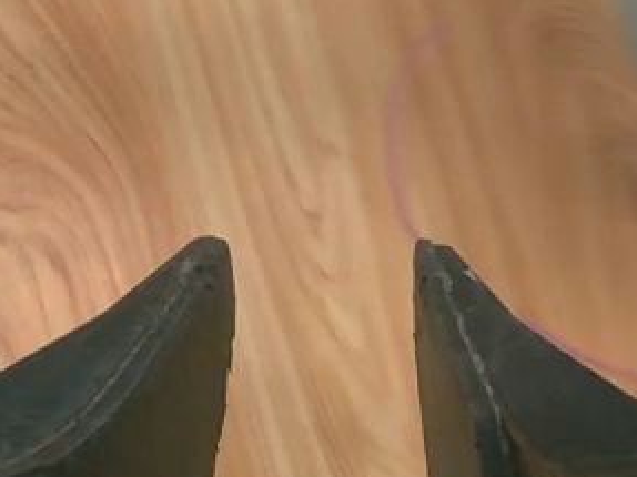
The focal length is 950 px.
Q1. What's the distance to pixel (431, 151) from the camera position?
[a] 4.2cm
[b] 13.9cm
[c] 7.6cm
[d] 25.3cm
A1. [d] 25.3cm

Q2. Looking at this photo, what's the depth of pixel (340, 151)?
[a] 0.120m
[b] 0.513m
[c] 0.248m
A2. [c] 0.248m

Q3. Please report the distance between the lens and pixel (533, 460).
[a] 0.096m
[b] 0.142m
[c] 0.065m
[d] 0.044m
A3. [c] 0.065m

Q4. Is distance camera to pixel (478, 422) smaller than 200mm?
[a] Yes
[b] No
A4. [a] Yes

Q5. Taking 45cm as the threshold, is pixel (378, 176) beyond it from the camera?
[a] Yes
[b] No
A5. [b] No

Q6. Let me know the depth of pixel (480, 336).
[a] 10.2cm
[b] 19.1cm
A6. [a] 10.2cm

